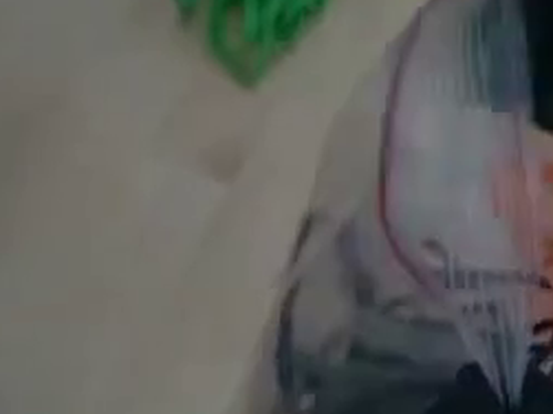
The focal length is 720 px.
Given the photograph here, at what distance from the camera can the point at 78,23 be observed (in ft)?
1.24

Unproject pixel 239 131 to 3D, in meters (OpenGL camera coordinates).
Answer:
(-0.016, 0.037, -0.363)

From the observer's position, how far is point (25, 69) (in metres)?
0.37

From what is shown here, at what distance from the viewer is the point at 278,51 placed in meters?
0.38

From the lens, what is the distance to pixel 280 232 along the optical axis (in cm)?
34.3

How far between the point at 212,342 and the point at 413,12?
0.21m

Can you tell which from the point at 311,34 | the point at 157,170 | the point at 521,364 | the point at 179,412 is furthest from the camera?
the point at 311,34

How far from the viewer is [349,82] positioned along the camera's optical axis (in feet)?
1.25

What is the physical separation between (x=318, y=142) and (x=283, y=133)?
18 millimetres

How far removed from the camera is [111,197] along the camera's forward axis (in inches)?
13.54

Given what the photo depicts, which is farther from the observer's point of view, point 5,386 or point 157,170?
point 157,170

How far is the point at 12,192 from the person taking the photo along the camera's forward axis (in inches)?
13.43

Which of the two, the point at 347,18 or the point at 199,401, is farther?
the point at 347,18

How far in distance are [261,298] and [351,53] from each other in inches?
5.64

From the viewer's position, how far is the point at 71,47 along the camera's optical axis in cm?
37.4

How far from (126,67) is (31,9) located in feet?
0.17

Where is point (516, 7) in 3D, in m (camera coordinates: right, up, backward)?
(0.048, 0.040, -0.140)
